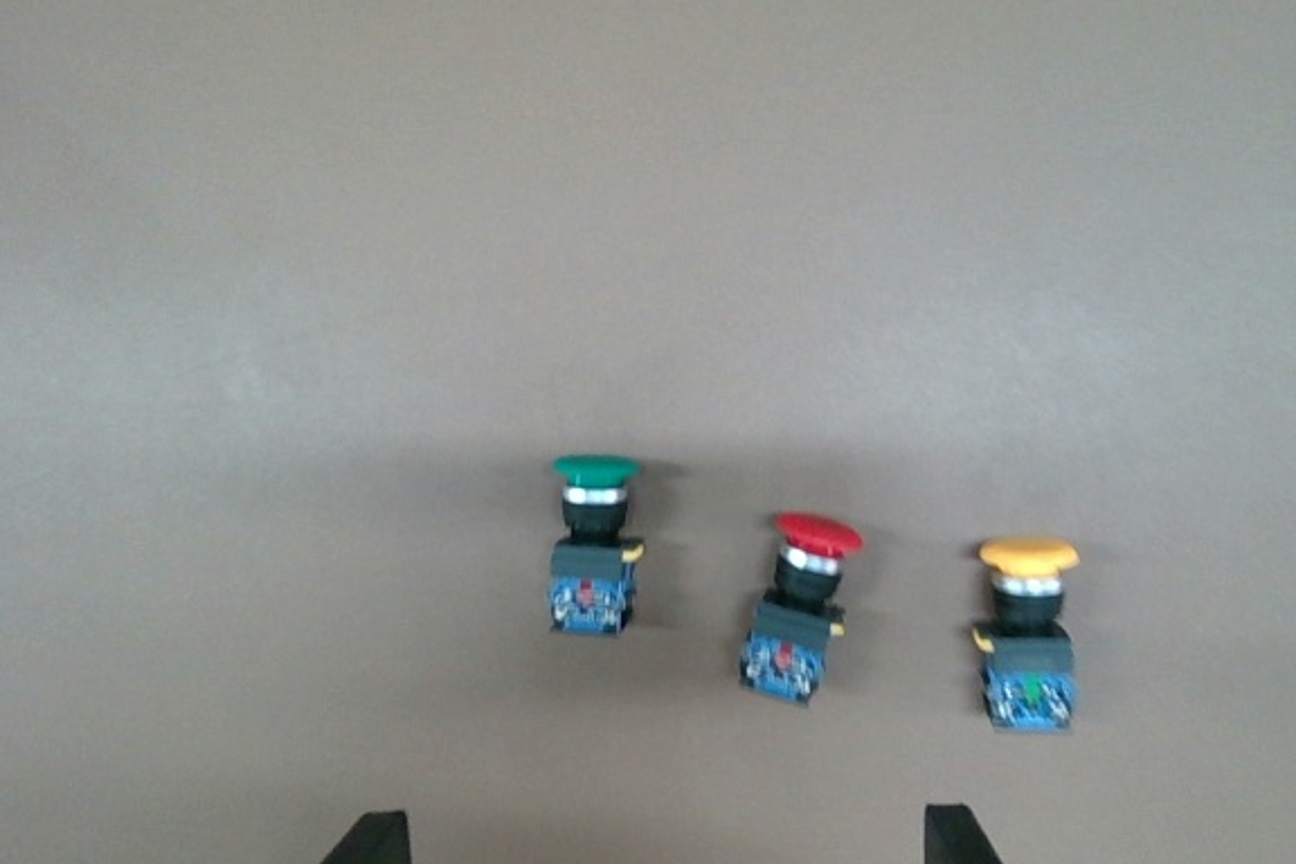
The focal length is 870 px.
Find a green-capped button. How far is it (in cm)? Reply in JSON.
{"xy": [588, 469], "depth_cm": 37.6}
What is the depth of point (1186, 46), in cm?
35.1
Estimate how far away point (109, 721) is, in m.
0.455
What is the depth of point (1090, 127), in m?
0.359
